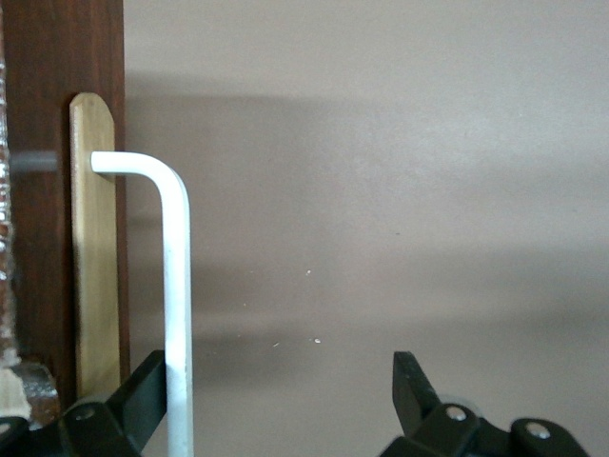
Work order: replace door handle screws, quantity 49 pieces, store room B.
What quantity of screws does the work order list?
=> The work order lists 49 pieces.
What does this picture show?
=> A pale, bent bar sticks out from a light wooden strip on a dark brown wooden panel, with black gripper fingers at the bottom of the view and a plain grey surface behind.
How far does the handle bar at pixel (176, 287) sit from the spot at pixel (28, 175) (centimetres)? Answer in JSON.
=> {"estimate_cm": 5.7}
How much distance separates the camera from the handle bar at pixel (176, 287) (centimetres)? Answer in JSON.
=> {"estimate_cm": 13.1}
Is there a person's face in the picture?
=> No, there isn't.
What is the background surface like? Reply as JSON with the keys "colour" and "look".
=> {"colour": "grey", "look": "plain and slightly shiny, with soft shadows and a few small specks"}
